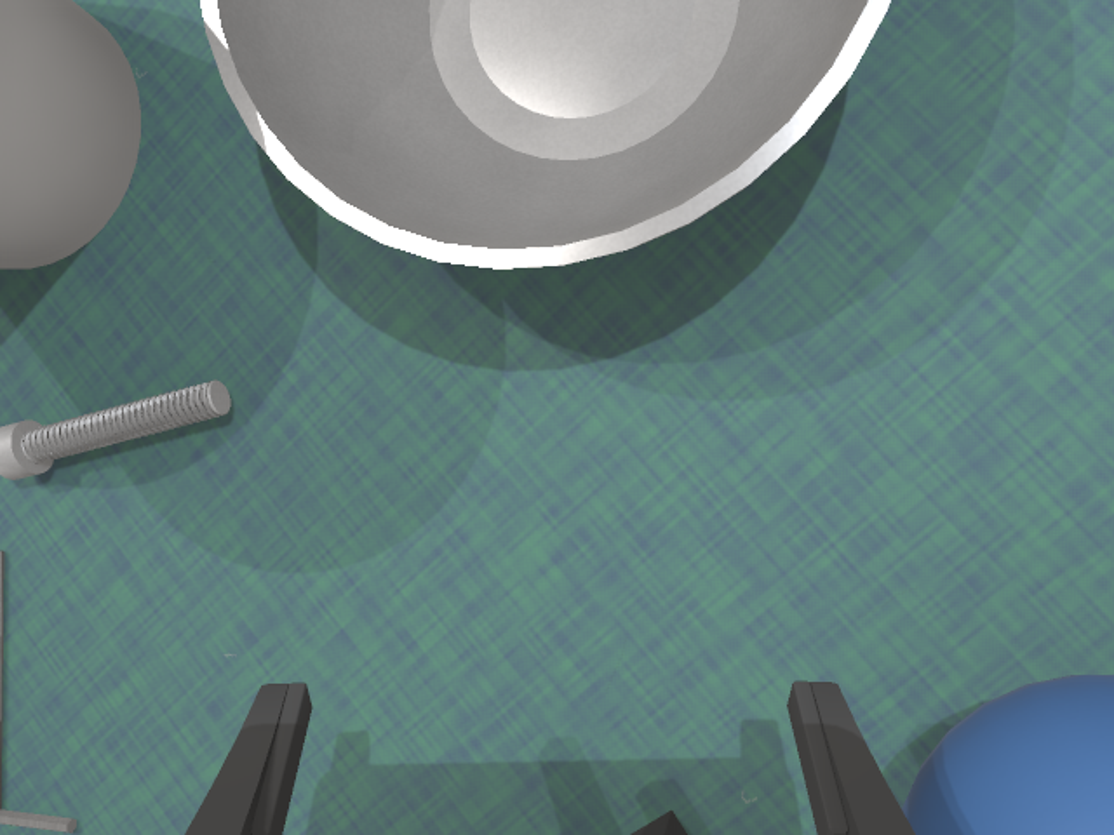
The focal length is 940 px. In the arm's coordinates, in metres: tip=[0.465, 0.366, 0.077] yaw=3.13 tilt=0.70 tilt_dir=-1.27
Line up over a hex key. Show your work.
Hex key: at (11, 814)
Where the gripper would land, going straight down: (619, 615)
Error right in the image ≈ -0.141 m
Error up in the image ≈ -0.052 m
Image right, in the arm's axes = (cos(yaw), sin(yaw)) = (cos(3.13), sin(3.13)) = (-1.000, 0.012)
Image up, in the arm's axes = (-sin(yaw), cos(yaw)) = (-0.012, -1.000)
Move = error right × image right + error up × image up = -0.141 × (-1.000, 0.012) + (-0.052) × (-0.012, -1.000) = (0.142, 0.050) m
Target = tip + move = (0.465, 0.366) + (0.142, 0.050) = (0.607, 0.416) m
Distance to move = √(0.142² + 0.050²) = 0.151 m
Lined up to begin with (within 0.02 m)? 0.151 ≥ 0.02, so no
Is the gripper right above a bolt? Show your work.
Bolt: at (105, 428)
Where the gripper would land, going straight down: (619, 615)
Error right in the image ≈ -0.110 m
Error up in the image ≈ 0.037 m
Image right, in the arm's axes = (cos(yaw), sin(yaw)) = (cos(3.13), sin(3.13)) = (-1.000, 0.012)
Image up, in the arm's axes = (-sin(yaw), cos(yaw)) = (-0.012, -1.000)
Move = error right × image right + error up × image up = -0.110 × (-1.000, 0.012) + 0.037 × (-0.012, -1.000) = (0.110, -0.038) m
Target = tip + move = (0.465, 0.366) + (0.110, -0.038) = (0.575, 0.328) m
Distance to move = √(0.110² + (-0.038)²) = 0.116 m
Lined up (within 0.02 m)? 0.116 ≥ 0.02, so no
